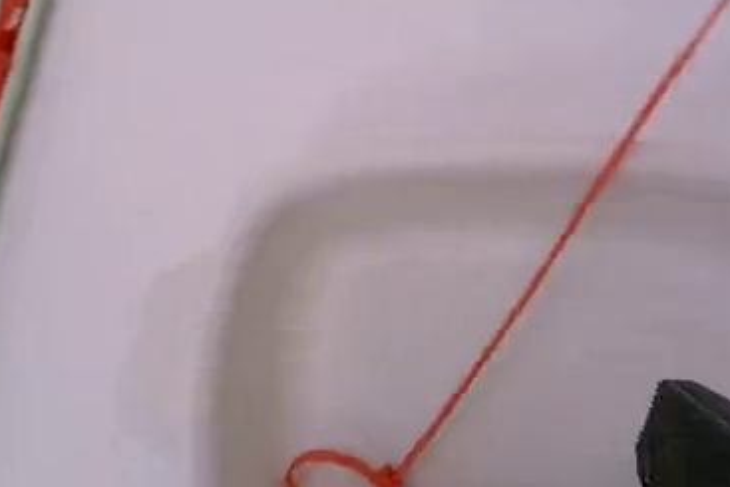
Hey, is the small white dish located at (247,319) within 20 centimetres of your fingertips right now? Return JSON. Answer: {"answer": true}
